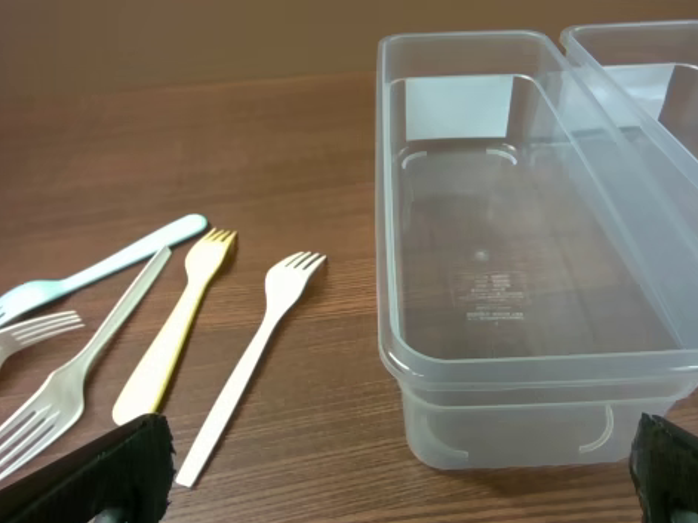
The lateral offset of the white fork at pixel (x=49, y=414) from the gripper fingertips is 187 mm to the left.
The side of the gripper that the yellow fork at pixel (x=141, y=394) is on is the left.
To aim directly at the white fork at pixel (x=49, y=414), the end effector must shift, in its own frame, down.
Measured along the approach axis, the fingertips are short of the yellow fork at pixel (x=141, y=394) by 131 mm.
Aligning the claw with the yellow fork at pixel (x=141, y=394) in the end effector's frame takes 142 mm to the left and 103 mm down.
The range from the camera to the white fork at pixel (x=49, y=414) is 251 mm.
